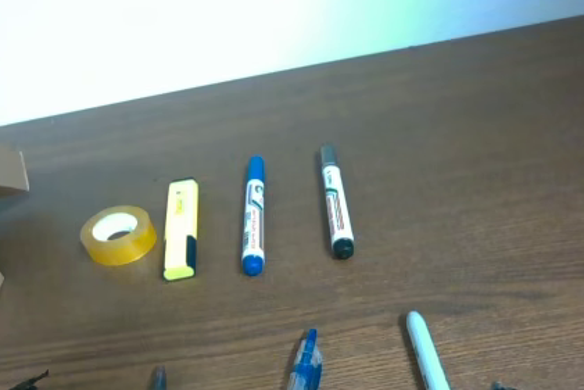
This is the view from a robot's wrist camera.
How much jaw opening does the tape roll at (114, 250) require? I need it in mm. approx. 53 mm
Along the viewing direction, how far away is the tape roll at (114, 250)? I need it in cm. approx. 34.6 cm
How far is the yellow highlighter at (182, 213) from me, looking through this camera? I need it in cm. approx. 36.8 cm
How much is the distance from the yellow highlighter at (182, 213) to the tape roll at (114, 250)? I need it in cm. approx. 6.1 cm
